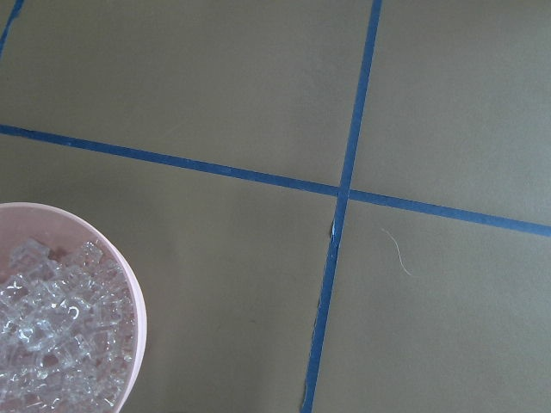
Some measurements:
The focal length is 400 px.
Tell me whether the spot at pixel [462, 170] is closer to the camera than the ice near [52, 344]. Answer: No.
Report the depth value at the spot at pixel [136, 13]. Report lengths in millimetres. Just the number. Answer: 448
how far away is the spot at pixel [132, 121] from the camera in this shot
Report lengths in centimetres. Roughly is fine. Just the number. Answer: 42
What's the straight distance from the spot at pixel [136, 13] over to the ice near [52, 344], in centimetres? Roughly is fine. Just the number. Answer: 35
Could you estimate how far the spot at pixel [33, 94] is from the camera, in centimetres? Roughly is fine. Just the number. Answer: 43
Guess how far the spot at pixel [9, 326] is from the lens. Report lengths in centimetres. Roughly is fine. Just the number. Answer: 33
